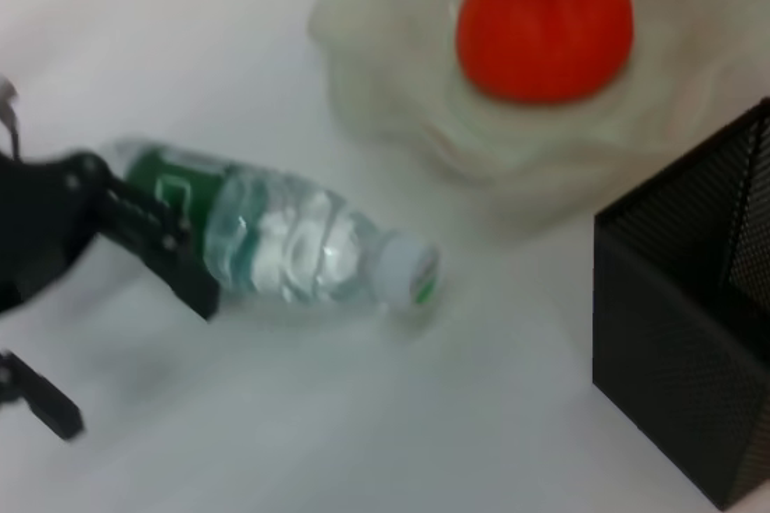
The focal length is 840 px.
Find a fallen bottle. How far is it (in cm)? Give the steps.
Pixel: (275, 249)
Edges: (257, 299), (286, 172)
Size in pixels = √((286 − 257)² + (299 − 172)²) = 130 px
Real size ≈ 5.9 cm
Distance = focal length × real size / size in pixels = 840 × 5.9 / 130 = 38.1 cm
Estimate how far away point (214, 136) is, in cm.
49.0
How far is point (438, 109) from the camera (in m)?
0.433
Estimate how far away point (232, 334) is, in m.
0.411
